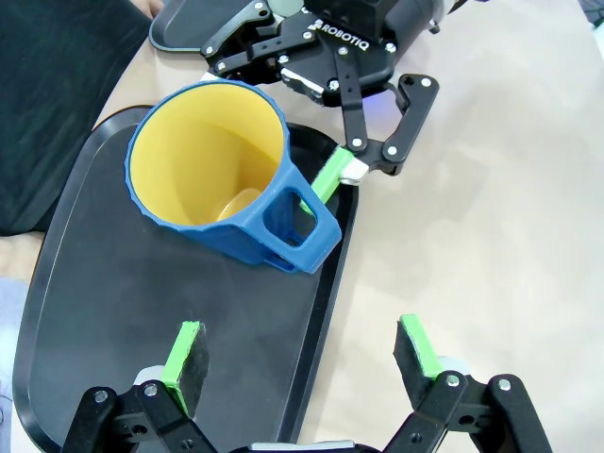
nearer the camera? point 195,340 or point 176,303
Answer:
point 195,340
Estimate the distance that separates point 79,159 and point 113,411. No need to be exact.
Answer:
approximately 28 cm
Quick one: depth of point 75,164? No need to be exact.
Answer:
approximately 27 cm
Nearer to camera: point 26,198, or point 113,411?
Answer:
point 113,411
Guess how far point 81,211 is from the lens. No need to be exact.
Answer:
approximately 27 cm
